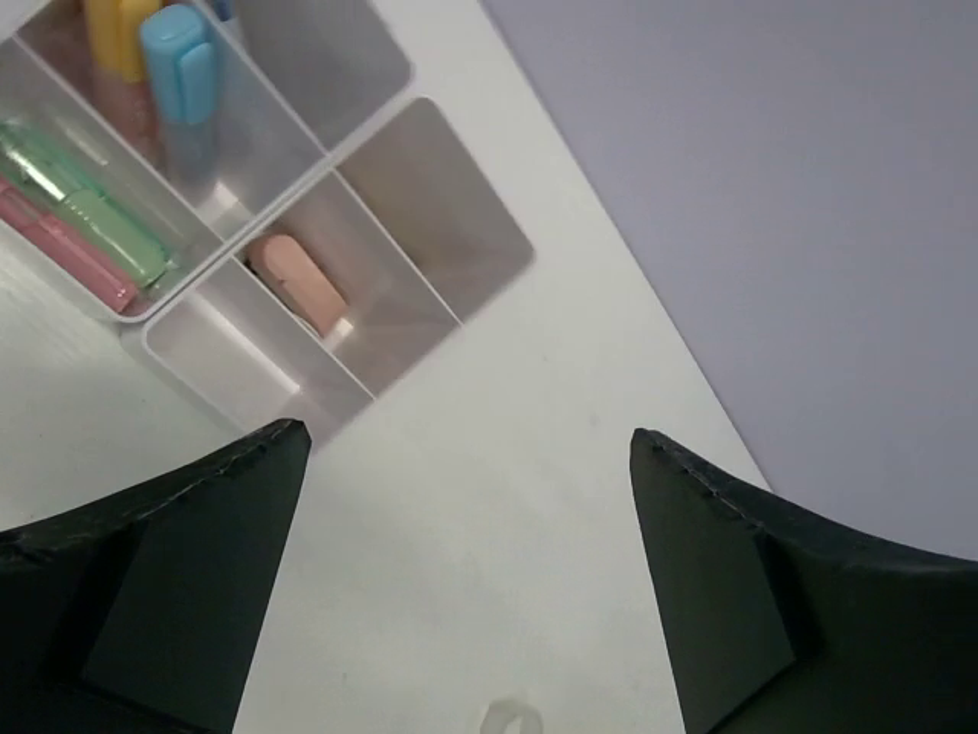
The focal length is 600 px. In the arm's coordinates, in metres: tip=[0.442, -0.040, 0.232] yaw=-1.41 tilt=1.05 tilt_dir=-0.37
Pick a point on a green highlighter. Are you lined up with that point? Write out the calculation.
Green highlighter: at (42, 172)
Spot straight below the gripper: (204, 389)
Gap right in the image: about -0.069 m
Gap up in the image: about 0.100 m
Image right, in the arm's axes = (cos(yaw), sin(yaw)) = (cos(-1.41), sin(-1.41)) = (0.160, -0.987)
Image up, in the arm's axes = (-sin(yaw), cos(yaw)) = (0.987, 0.160)
Move = gap right * image right + gap up * image up = -0.069 * (0.160, -0.987) + 0.100 * (0.987, 0.160) = (0.088, 0.084) m
New position = tip + move = (0.442, -0.040) + (0.088, 0.084) = (0.530, 0.044) m
Length of the move = sqrt(0.088^2 + 0.084^2) = 0.122 m
Lined up (within 0.02 m)? 0.122 >= 0.02, so no
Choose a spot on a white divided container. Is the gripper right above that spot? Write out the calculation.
White divided container: at (310, 98)
Spot straight below the gripper: (204, 389)
Gap right in the image: about 0.031 m
Gap up in the image: about 0.142 m
Image right, in the arm's axes = (cos(yaw), sin(yaw)) = (cos(-1.41), sin(-1.41)) = (0.160, -0.987)
Image up, in the arm's axes = (-sin(yaw), cos(yaw)) = (0.987, 0.160)
Move = gap right * image right + gap up * image up = 0.031 * (0.160, -0.987) + 0.142 * (0.987, 0.160) = (0.145, -0.008) m
New position = tip + move = (0.442, -0.040) + (0.145, -0.008) = (0.587, -0.048) m
Length of the move = sqrt(0.145^2 + (-0.008)^2) = 0.145 m
Lined up (within 0.02 m)? 0.145 >= 0.02, so no
